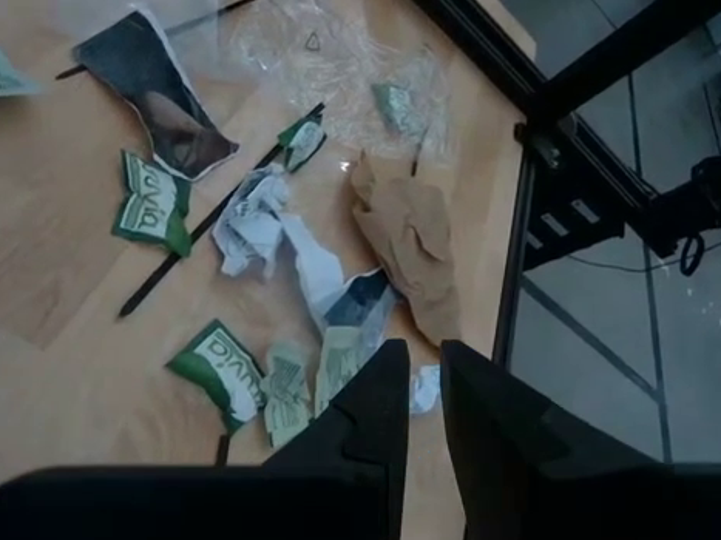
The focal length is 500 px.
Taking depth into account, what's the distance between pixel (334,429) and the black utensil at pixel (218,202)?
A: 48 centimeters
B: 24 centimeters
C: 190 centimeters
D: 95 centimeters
B
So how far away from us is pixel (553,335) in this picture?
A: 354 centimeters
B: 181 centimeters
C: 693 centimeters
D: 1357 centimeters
B
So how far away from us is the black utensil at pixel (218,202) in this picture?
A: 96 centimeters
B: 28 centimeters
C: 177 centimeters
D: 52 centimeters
B
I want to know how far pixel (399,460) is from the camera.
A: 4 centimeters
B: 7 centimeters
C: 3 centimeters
B
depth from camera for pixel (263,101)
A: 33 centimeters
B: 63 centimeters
A
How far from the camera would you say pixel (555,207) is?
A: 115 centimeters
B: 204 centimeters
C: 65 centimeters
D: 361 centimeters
C
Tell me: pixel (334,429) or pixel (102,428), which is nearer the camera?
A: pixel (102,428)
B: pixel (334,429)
B
